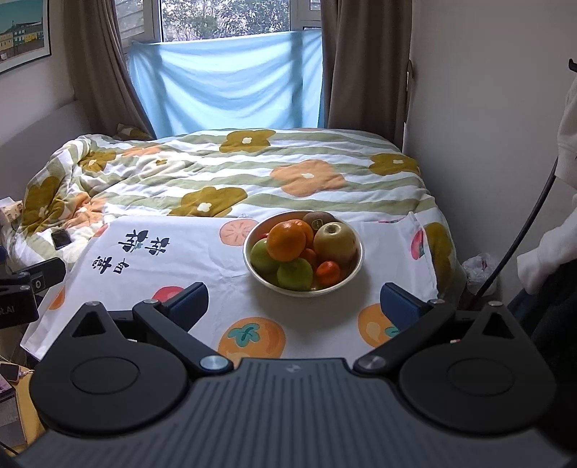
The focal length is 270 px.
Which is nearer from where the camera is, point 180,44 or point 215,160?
point 215,160

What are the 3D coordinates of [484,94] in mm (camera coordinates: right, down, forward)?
(689, -460, 693)

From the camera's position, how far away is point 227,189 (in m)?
0.974

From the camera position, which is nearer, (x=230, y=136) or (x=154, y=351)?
(x=154, y=351)

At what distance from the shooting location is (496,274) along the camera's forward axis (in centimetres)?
52.7

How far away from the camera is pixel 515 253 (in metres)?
0.611

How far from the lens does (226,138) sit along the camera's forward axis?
135.0 centimetres

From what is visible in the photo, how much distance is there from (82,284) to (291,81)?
5.161 feet

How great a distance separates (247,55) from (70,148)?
1.146 m

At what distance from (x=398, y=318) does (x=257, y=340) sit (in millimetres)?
280

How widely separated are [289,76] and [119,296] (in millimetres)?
1560

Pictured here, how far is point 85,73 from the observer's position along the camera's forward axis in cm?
120.8

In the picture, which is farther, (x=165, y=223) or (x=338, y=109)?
(x=338, y=109)

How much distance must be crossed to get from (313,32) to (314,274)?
60.52 inches

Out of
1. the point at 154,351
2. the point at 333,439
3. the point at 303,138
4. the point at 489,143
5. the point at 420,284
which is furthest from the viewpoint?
the point at 303,138

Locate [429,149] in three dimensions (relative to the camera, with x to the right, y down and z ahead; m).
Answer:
(0.692, -0.369, 1.187)

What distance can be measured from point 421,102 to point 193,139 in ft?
4.097

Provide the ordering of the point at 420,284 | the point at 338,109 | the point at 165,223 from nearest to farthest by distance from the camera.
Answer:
1. the point at 420,284
2. the point at 165,223
3. the point at 338,109

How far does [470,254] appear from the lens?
0.884 m

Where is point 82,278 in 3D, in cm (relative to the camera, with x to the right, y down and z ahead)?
(-42.1, 11.2, 40.9)

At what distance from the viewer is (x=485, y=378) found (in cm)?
4.2

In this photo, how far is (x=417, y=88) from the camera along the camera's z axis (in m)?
1.214

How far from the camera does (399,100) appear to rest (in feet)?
4.416
